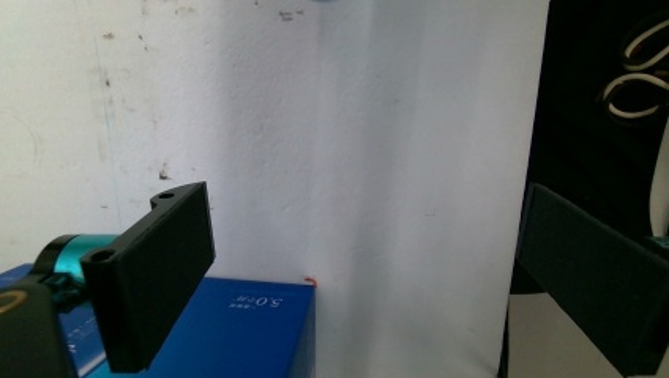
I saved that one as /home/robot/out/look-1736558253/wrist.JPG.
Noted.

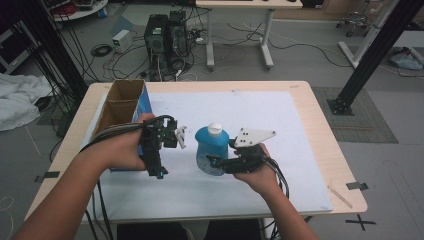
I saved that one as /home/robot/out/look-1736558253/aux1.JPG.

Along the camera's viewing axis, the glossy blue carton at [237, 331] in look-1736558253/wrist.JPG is 20.4 cm out.
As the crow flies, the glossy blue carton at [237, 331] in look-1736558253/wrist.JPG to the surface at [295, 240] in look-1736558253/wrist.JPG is 7.5 cm.
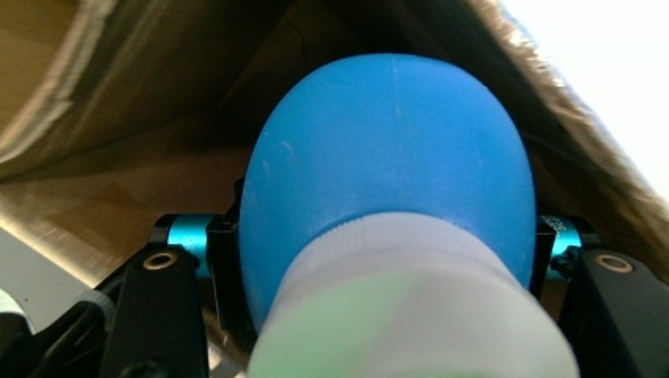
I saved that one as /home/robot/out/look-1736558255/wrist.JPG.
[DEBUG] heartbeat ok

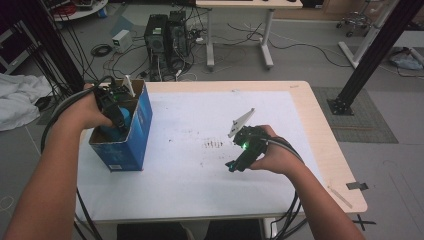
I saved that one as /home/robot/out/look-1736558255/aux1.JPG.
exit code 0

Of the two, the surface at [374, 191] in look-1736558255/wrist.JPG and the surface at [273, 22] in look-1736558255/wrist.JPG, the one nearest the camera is the surface at [374, 191] in look-1736558255/wrist.JPG.
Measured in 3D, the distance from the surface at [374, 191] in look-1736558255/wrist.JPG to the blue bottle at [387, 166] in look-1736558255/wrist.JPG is 0.7 cm.
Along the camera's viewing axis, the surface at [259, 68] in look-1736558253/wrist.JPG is 23.2 cm out.
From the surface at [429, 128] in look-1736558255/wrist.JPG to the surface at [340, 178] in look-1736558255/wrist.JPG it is 2.4 cm.
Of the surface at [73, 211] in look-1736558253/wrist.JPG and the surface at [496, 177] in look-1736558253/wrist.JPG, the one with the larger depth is the surface at [73, 211] in look-1736558253/wrist.JPG.
